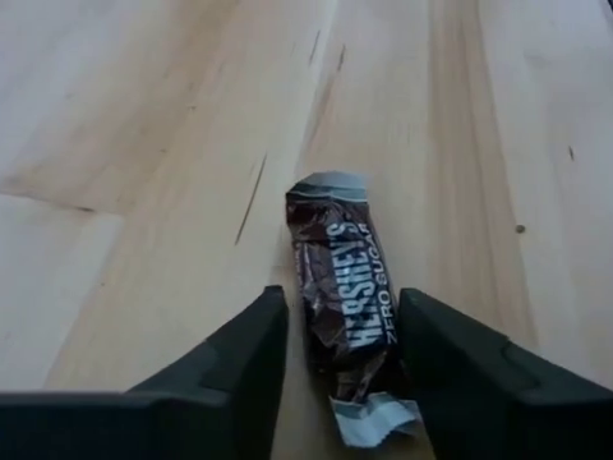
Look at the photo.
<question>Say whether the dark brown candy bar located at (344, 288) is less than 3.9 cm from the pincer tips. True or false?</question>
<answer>true</answer>
